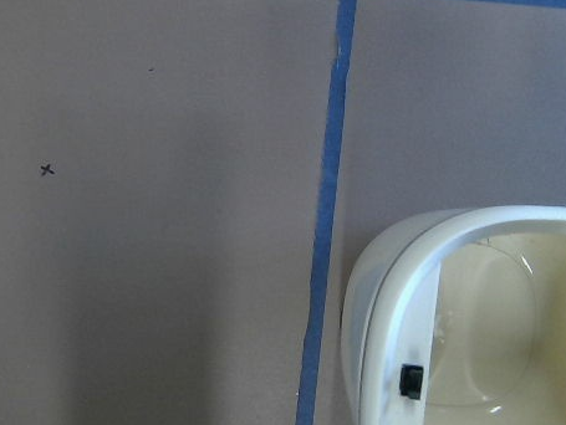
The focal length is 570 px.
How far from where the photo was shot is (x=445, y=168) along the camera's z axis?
33.7cm

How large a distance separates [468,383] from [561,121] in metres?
0.161

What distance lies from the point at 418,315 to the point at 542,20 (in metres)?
0.221

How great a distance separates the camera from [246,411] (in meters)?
0.339

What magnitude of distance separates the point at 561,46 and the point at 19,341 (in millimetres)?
362

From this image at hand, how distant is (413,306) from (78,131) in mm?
228

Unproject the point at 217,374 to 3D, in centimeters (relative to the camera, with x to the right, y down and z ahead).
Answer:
(-3.9, 9.7, 33.9)

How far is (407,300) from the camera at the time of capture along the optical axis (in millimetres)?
202

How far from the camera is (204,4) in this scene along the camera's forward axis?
0.336 m

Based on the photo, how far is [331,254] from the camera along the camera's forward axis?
0.338 metres

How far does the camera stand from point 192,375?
33.9 cm

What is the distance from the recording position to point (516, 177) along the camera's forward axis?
0.337 m

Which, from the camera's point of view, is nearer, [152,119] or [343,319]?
[343,319]

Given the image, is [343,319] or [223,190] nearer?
[343,319]

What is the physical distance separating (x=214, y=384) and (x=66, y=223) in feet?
0.427

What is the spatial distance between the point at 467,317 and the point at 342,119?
135 mm

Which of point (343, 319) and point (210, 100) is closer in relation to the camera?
point (343, 319)

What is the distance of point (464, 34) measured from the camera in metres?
0.336

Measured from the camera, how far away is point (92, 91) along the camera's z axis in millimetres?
336

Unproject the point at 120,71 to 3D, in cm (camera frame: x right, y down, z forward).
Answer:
(-9.5, -8.3, 33.6)

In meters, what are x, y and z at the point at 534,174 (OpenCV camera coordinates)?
(0.145, -0.022, 0.337)
